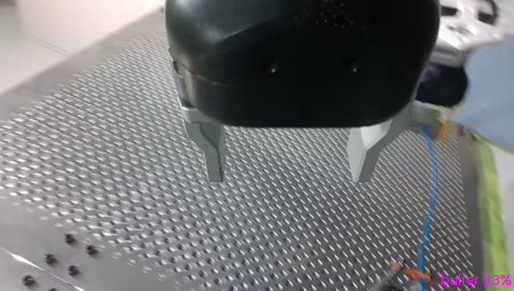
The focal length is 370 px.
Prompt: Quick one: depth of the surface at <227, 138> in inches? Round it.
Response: 25 inches

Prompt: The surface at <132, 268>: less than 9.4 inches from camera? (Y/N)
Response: N

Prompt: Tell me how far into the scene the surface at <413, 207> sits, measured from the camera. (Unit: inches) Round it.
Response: 25 inches

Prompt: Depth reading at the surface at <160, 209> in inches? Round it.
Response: 20 inches

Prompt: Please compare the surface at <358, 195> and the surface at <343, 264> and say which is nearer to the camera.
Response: the surface at <343, 264>

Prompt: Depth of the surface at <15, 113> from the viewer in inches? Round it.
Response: 22 inches

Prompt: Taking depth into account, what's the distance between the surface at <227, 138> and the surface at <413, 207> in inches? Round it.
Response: 13 inches

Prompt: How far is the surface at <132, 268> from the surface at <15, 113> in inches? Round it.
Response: 13 inches

